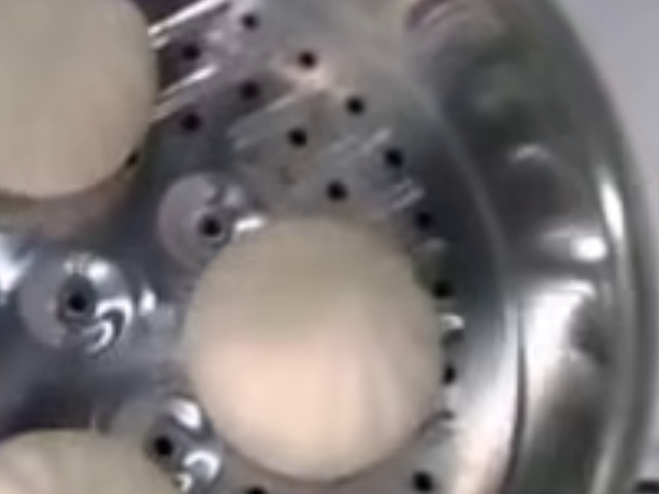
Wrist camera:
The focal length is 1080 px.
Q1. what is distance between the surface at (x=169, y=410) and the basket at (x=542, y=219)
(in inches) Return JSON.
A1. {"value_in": 4.9}

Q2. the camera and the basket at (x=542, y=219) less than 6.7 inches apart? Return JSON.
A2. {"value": false}

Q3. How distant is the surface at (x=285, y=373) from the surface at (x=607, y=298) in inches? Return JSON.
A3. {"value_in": 3.4}

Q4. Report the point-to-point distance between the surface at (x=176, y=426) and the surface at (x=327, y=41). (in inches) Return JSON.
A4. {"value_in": 5.7}

